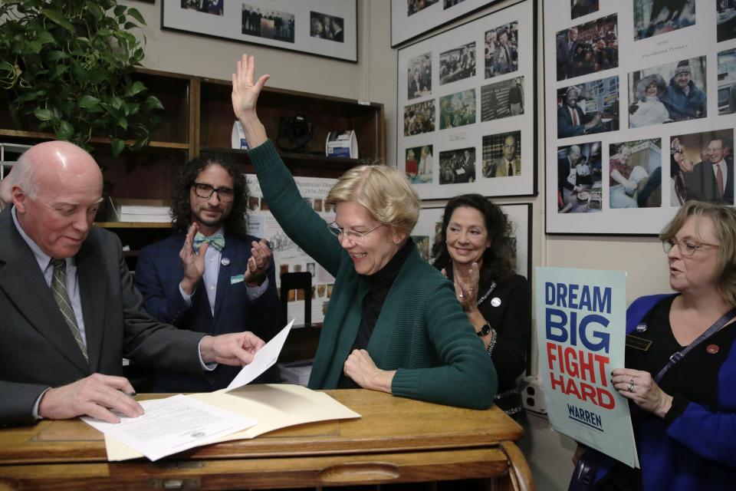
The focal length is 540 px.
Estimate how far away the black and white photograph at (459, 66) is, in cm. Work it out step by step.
Opposite edges: (475, 42), (440, 84)
Real span ~ 33.0 cm
Span in the image = sqrt((475 - 440)**2 + (84 - 42)**2) = 55 px
Depth = focal length * real span / span in the image = 540 * 33.0 / 55 = 324.0 cm
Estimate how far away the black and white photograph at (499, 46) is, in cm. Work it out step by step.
Opposite edges: (501, 25), (501, 75)
Real span ~ 27.4 cm
Span in the image = 75 - 25 = 50 px
Depth = focal length * real span / span in the image = 540 * 27.4 / 50 = 295.9 cm
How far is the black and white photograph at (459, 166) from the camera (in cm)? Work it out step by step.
Opposite edges: (457, 149), (457, 183)
Real span ~ 20.9 cm
Span in the image = 183 - 149 = 34 px
Depth = focal length * real span / span in the image = 540 * 20.9 / 34 = 331.9 cm
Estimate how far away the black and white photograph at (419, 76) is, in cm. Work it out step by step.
Opposite edges: (420, 54), (419, 97)
Real span ~ 28.4 cm
Span in the image = sqrt((420 - 419)**2 + (97 - 54)**2) = 43 px
Depth = focal length * real span / span in the image = 540 * 28.4 / 43 = 356.7 cm
